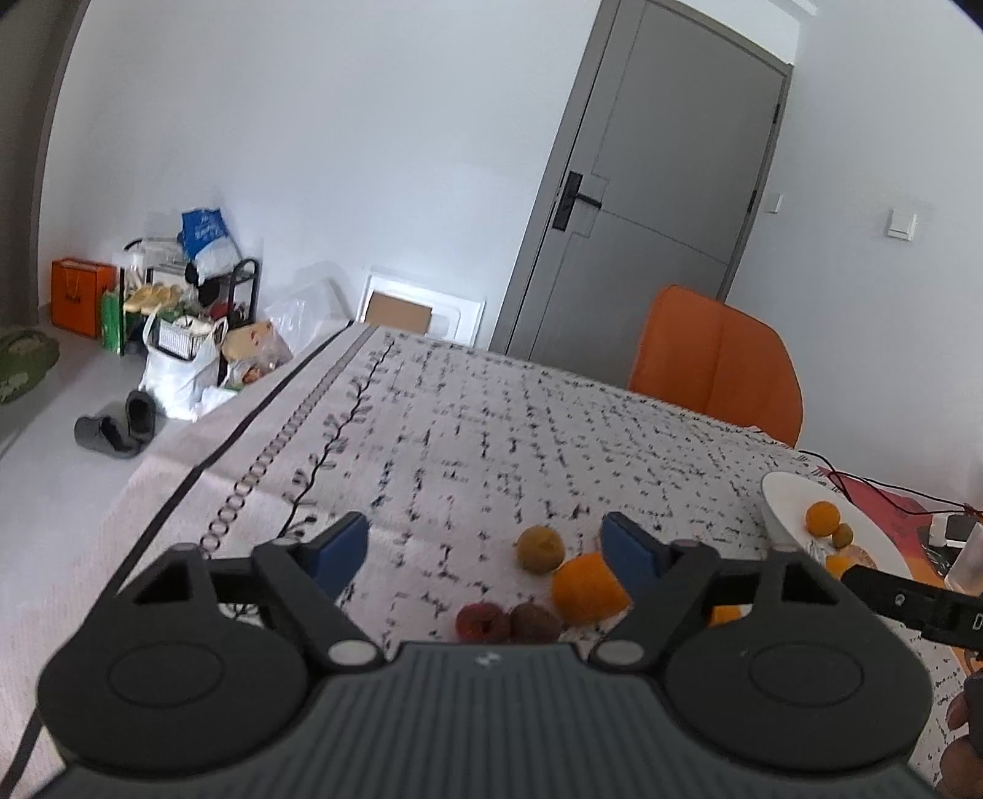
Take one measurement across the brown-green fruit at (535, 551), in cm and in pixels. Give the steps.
Actual size ≈ 2.7 cm
Edges: (518, 559), (561, 539)
Size in pixels = sqrt((561 - 518)^2 + (559 - 539)^2) = 47 px
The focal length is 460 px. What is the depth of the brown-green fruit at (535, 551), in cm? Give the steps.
Depth = focal length * actual size / size in pixels = 460 * 2.7 / 47 = 26.4 cm
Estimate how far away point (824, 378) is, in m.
1.090
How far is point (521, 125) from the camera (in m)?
1.447
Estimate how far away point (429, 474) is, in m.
0.296
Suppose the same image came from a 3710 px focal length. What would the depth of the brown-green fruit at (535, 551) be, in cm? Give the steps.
Depth = focal length * actual size / size in pixels = 3710 * 2.7 / 47 = 213.1 cm
